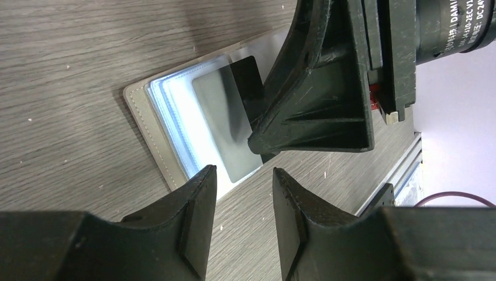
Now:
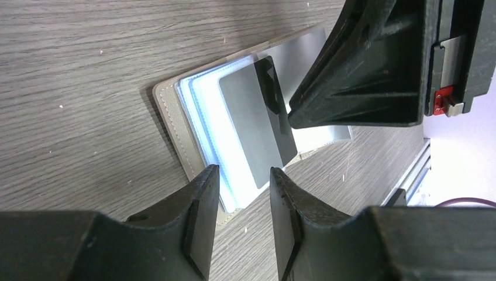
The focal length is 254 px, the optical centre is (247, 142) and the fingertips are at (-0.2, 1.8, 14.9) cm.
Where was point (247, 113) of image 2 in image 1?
[223, 113]
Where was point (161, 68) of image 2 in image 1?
[129, 78]
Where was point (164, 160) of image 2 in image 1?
[135, 164]
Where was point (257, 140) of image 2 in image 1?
[232, 140]
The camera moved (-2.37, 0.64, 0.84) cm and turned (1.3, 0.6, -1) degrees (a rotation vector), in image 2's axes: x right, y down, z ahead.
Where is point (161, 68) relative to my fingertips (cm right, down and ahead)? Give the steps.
In image 1: (129, 78)
Lens distortion: small
Without the rotation = (129, 78) rotated by (-1.3, -0.6, 1) degrees = (128, 82)
Parallax in x = 128 - 161 = -33 px
Pixels from centre = 128 - 247 = -119 px
Depth = (focal length · move right - pixels from centre · move ahead) / parallax = (254 · (-2.37) - (-119) · 0.84) / (-33) = (-601.98 - (-99.96)) / (-33) = -502.02 / (-33) = 15.2 cm
Right of the camera = (x - centre x) · depth / focal length = (161 - 247) · 15.2 / 254 = -5.1 cm
Down from the camera = (y - centre y) · depth / focal length = (68 - 142) · 15.2 / 254 = -4.4 cm
Offset = (right, down, depth) - fingertips = (-5.1, -4.4, 15.2) - (-0.2, 1.8, 14.9) = (-4.9, -6.2, 0.3) cm
Between the fingers? no
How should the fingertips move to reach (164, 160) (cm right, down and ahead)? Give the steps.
In image 1: (135, 164)
Lens distortion: small
Without the rotation = (135, 164) rotated by (-1.3, -0.6, 1) degrees = (131, 168)
Parallax in x = 131 - 164 = -33 px
Pixels from centre = 131 - 247 = -116 px
Depth = (focal length · move right - pixels from centre · move ahead) / parallax = (254 · (-2.37) - (-116) · 0.84) / (-33) = (-601.98 - (-97.44)) / (-33) = -504.54 / (-33) = 15.3 cm
Right of the camera = (x - centre x) · depth / focal length = (164 - 247) · 15.3 / 254 = -5.0 cm
Down from the camera = (y - centre y) · depth / focal length = (160 - 142) · 15.3 / 254 = 1.1 cm
Offset = (right, down, depth) - fingertips = (-5.0, 1.1, 15.3) - (-0.2, 1.8, 14.9) = (-4.8, -0.7, 0.4) cm
Between the fingers? maybe
